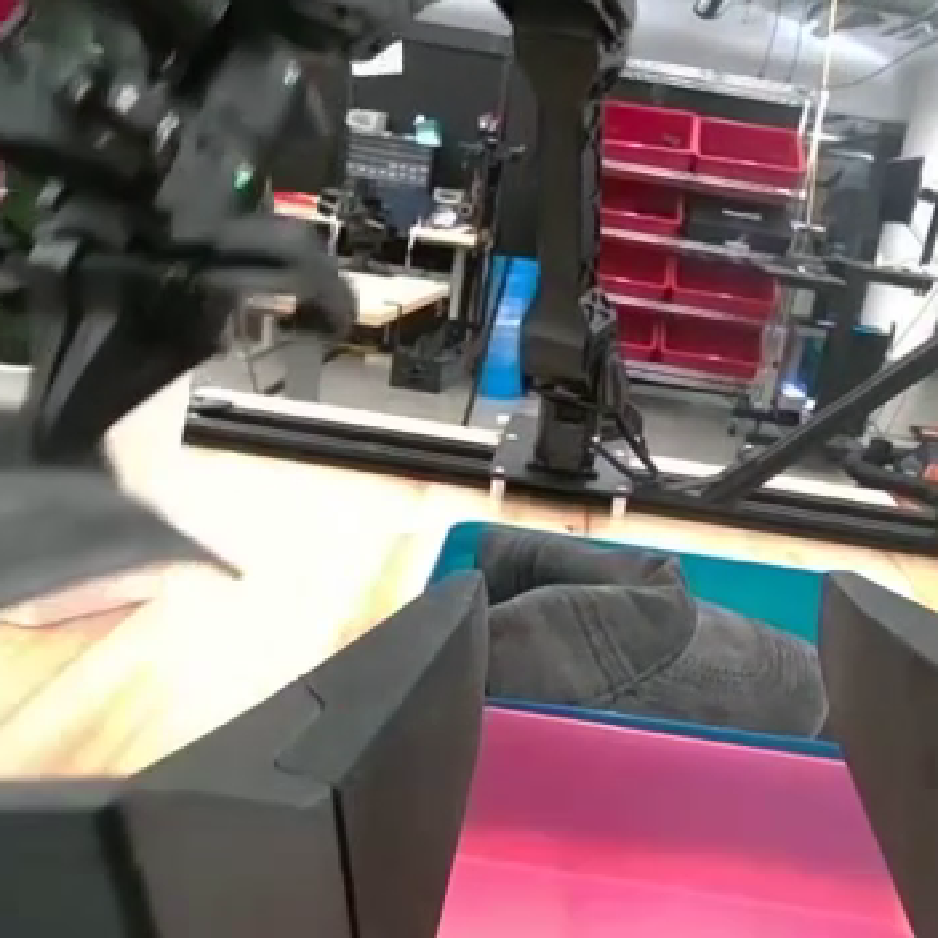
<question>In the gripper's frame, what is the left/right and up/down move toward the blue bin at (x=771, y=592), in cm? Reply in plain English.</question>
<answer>It's 10.6cm right and 19.9cm down.</answer>
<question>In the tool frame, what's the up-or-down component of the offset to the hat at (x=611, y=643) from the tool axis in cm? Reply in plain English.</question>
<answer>Looks like 15.3cm down.</answer>
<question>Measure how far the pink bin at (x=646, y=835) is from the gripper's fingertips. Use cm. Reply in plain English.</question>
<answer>My estimate: 28.3cm.</answer>
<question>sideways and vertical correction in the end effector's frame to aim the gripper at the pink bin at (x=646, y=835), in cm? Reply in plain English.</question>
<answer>Move the gripper 1.7cm right and 21.0cm down.</answer>
